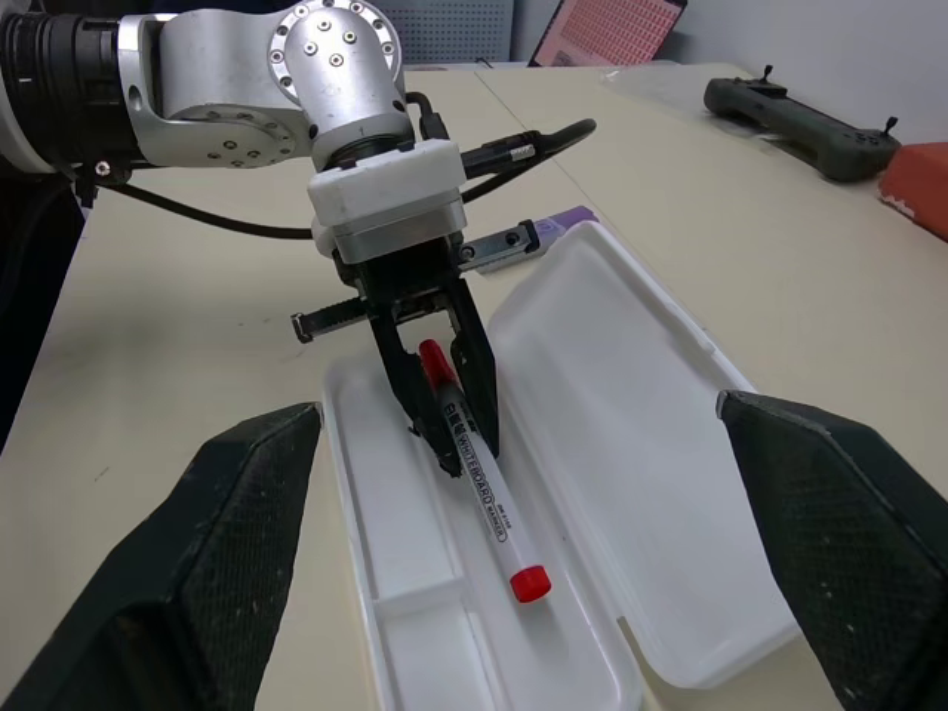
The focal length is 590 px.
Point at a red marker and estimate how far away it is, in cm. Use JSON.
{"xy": [519, 559], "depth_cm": 22.4}
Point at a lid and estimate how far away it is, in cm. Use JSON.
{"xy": [611, 376], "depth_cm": 25.2}
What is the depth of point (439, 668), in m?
0.21
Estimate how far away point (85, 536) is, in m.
0.24
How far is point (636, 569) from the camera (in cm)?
22.3
